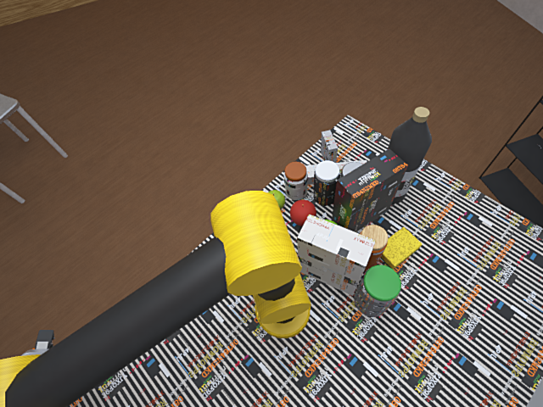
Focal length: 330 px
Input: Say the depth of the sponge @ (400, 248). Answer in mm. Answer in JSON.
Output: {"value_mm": 845}
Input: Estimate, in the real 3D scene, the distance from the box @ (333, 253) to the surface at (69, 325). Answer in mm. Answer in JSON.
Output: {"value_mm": 1550}
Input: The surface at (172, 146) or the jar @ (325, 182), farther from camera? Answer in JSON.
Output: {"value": "surface at (172, 146)"}
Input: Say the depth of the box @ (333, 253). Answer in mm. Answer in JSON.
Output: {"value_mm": 670}
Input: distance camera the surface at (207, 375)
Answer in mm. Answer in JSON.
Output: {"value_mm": 764}
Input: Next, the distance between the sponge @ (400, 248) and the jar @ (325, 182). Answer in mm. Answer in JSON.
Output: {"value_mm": 252}
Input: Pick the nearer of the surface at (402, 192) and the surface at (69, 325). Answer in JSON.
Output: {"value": "surface at (402, 192)"}
